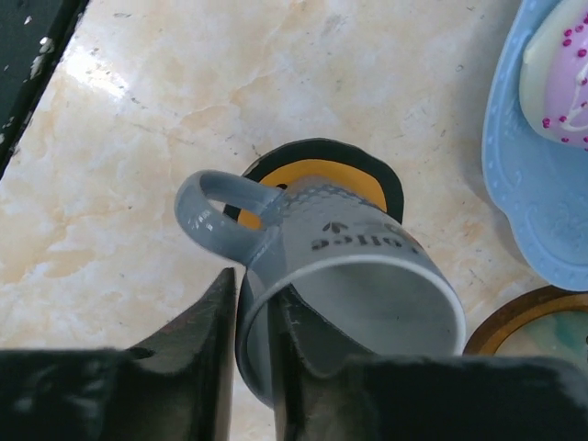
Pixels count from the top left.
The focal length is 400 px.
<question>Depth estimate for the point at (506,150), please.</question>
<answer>Roughly 0.182 m from the viewpoint.</answer>
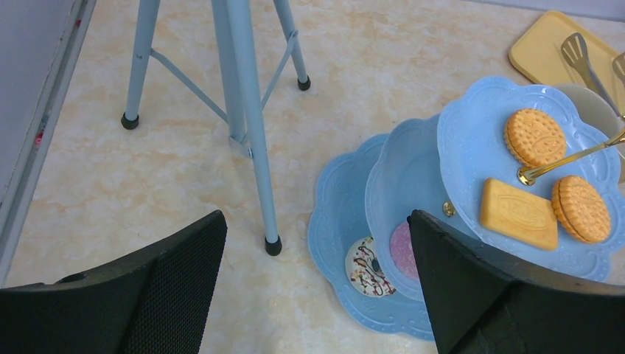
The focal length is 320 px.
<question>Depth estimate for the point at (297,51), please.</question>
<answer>Roughly 0.375 m from the viewpoint.</answer>
